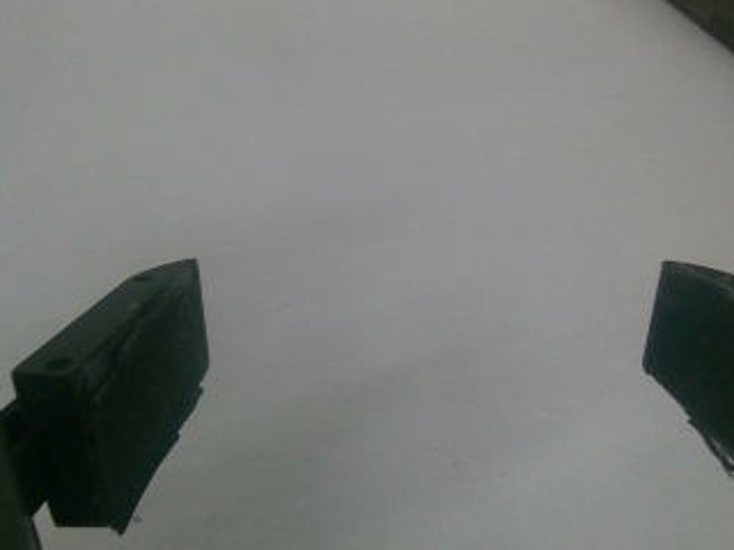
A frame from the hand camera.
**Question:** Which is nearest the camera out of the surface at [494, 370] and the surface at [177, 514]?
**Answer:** The surface at [177, 514] is nearer the lens.

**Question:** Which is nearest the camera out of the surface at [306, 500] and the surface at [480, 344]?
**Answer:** The surface at [306, 500] is nearer the lens.

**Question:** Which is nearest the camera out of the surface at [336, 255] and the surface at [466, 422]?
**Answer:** The surface at [466, 422] is nearer the lens.

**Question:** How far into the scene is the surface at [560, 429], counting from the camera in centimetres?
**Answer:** Looks like 14.9 centimeters.

